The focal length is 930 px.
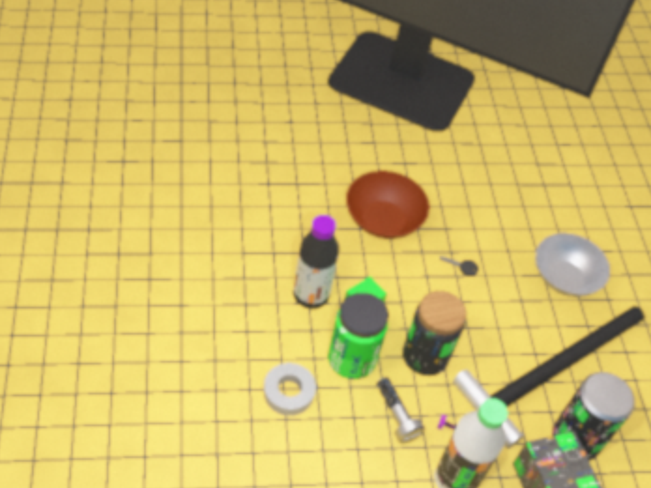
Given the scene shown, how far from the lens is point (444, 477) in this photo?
3.686ft

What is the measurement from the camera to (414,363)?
122.5cm

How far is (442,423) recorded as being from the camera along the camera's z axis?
46.67 inches

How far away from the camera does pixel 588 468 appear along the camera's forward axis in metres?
1.118

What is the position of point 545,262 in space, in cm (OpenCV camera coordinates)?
(32.1, 2.7, 137.3)

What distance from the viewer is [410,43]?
152.9cm

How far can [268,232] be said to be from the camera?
1359 mm

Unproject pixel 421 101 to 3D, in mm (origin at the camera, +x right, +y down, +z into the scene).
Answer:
(160, -235, 1549)

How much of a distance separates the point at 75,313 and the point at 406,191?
1.687ft

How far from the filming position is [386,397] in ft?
3.912

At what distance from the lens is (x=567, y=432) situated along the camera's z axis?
45.04 inches

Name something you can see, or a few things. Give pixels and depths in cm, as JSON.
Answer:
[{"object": "bolt", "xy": [399, 414], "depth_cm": 117.4}, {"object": "hammer", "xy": [547, 369], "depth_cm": 124.2}, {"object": "bowl", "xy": [571, 264], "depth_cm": 138.3}]
